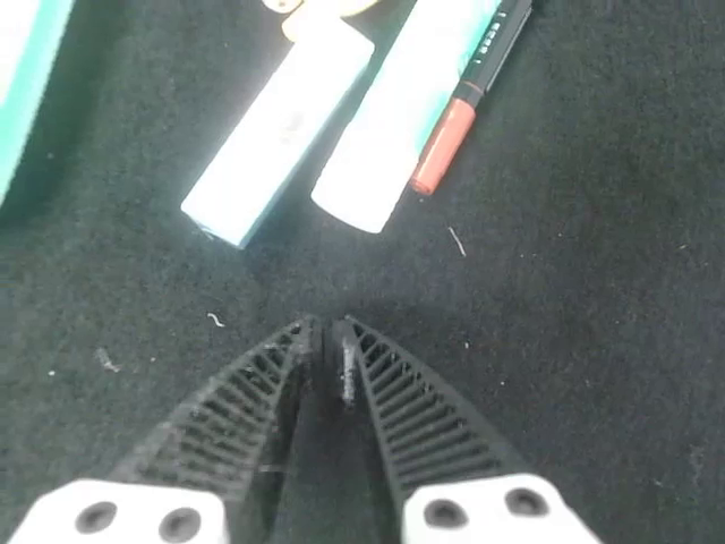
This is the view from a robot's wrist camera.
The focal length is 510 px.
Express the location of the tube relative to the camera as a 3D vector in millimetres, with the axes being x right, y down, z forward.
Answer: [9, -39, 131]
